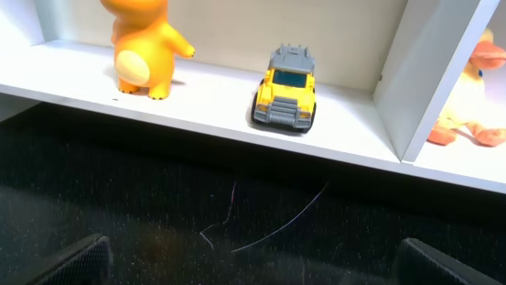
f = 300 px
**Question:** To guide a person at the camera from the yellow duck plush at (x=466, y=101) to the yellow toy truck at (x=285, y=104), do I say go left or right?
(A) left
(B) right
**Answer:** (A)

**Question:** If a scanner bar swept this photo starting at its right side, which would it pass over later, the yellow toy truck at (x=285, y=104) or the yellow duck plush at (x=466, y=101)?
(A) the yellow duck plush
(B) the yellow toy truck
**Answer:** (B)

